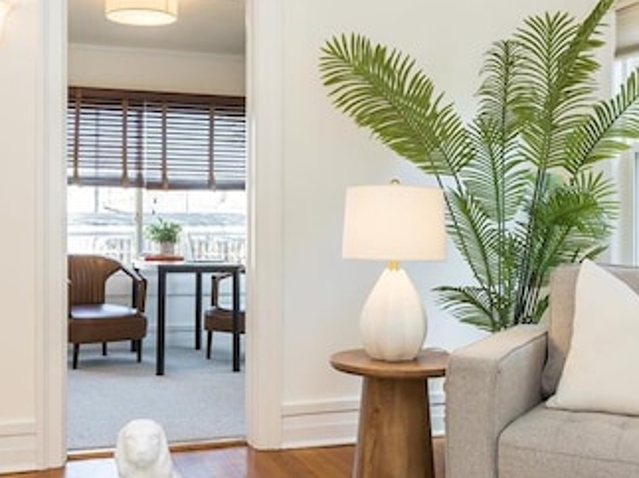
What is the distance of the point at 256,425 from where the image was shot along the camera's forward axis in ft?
11.8

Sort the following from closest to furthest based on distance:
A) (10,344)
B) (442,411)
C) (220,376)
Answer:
(10,344), (442,411), (220,376)

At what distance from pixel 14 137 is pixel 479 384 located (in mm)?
2087

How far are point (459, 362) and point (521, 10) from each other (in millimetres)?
2356

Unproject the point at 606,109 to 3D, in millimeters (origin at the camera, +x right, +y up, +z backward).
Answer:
(1159, 524, -3315)

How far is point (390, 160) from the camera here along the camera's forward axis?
12.3 feet

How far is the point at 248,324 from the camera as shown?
11.8 feet

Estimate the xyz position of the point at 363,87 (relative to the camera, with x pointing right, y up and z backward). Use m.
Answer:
(0.18, 0.65, -3.45)

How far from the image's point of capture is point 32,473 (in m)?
3.18

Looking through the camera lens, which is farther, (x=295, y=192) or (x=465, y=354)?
(x=295, y=192)

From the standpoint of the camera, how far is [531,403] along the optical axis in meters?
2.47

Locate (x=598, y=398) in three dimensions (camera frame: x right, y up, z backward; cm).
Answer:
(79, -46, -232)

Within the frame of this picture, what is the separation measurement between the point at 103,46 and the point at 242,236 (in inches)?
80.2

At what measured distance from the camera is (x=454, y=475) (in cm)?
225

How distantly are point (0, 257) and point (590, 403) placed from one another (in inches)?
88.9

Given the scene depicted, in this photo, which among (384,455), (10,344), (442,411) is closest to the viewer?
(384,455)

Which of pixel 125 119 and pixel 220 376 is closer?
pixel 220 376

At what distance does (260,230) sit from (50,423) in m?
1.21

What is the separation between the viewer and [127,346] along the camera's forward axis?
21.2 feet

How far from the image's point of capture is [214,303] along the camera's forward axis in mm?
6404

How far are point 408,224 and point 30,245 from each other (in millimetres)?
1578

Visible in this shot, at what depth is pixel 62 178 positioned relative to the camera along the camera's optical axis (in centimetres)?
325

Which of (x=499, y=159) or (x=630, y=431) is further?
(x=499, y=159)
